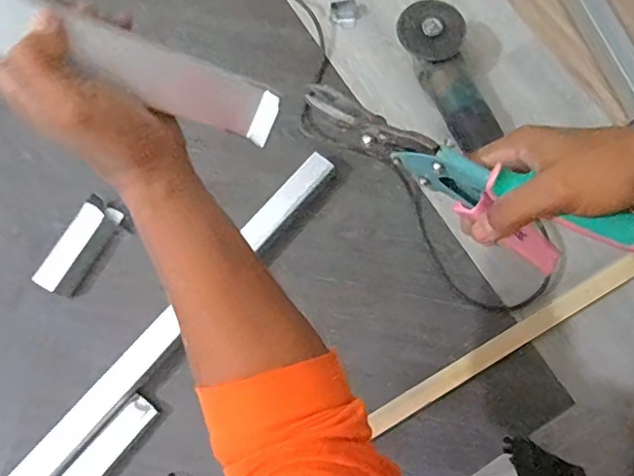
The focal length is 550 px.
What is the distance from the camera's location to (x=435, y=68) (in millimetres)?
766

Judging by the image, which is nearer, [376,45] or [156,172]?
[156,172]

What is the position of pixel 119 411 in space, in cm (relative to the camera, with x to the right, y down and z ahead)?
(-24.4, 21.7, 72.3)

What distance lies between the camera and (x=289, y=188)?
2.470ft

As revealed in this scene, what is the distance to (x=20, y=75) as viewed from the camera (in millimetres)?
315

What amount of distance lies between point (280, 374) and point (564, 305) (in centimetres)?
47.9

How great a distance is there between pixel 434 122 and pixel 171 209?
53.1 centimetres

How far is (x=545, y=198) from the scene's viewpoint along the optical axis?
318 mm

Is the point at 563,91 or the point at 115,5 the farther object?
the point at 115,5

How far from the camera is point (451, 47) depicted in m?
0.771

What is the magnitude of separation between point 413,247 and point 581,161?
0.450m

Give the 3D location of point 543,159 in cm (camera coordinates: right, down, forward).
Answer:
(14.1, -4.9, 33.1)

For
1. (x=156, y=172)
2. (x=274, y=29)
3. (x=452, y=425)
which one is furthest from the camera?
(x=274, y=29)

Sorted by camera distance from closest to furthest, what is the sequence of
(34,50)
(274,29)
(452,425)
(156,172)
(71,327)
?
(34,50), (156,172), (452,425), (71,327), (274,29)

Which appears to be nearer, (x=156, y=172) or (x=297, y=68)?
(x=156, y=172)

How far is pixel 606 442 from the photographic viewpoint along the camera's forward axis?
66.7cm

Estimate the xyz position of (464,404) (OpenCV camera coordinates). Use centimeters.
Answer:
(19.6, 21.9, 71.3)

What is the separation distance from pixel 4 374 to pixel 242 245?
537 mm

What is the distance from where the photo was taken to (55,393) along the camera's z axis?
0.772 metres

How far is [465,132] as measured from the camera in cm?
77.2

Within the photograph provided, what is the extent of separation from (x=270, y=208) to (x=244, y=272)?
0.363 m

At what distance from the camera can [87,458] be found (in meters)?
0.719

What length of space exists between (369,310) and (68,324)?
0.411m
